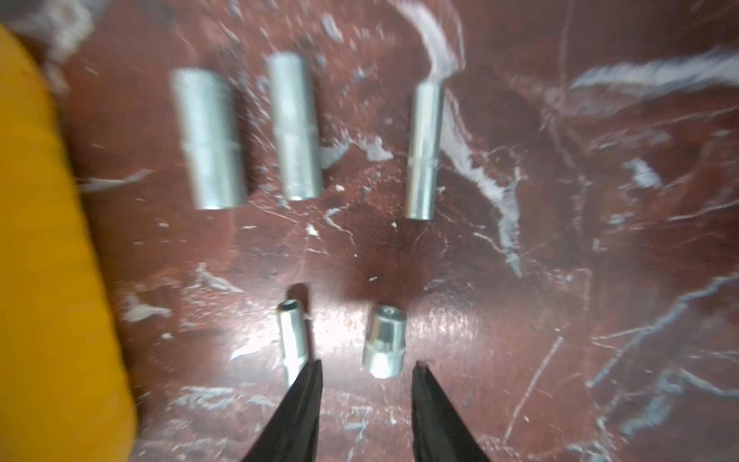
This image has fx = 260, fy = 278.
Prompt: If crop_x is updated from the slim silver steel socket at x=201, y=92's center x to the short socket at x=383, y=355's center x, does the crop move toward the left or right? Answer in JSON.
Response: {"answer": "right"}

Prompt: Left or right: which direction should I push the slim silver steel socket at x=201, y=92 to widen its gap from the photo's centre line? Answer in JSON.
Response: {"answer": "left"}

